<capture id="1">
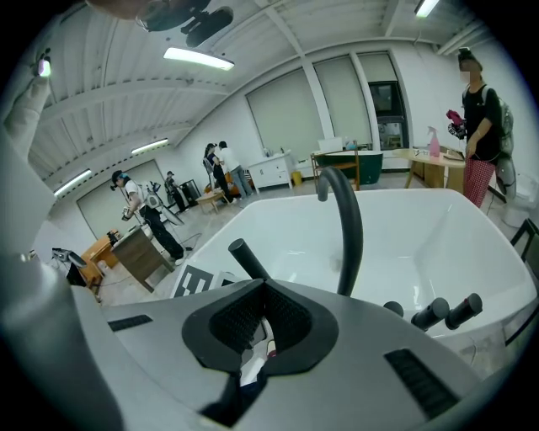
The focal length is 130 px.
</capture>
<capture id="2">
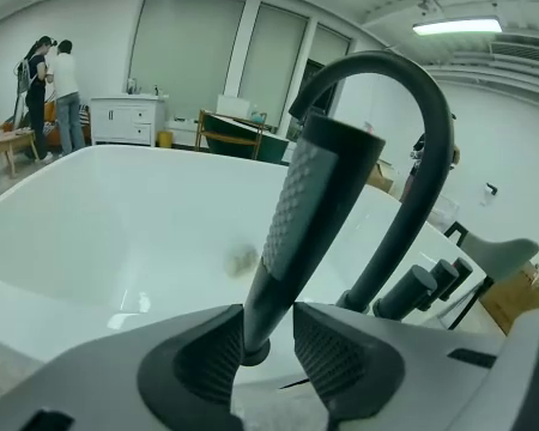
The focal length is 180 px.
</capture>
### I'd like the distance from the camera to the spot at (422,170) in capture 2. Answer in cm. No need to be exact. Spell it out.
eleven centimetres

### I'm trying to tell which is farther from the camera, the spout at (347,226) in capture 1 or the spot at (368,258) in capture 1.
the spot at (368,258) in capture 1

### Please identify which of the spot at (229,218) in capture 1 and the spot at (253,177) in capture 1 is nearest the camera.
the spot at (229,218) in capture 1

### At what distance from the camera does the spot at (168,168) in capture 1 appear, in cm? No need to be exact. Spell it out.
four hundred eighteen centimetres

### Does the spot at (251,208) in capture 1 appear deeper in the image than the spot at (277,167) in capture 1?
no

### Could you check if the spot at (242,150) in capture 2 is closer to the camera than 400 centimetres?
yes

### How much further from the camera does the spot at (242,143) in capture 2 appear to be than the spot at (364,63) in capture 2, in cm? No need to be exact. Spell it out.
one hundred seventy-two centimetres

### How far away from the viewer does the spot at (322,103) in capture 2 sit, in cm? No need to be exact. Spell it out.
two hundred eighty-four centimetres

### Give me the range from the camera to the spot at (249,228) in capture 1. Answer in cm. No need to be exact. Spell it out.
ninety-three centimetres

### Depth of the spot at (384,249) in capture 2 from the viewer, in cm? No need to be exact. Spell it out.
fourteen centimetres

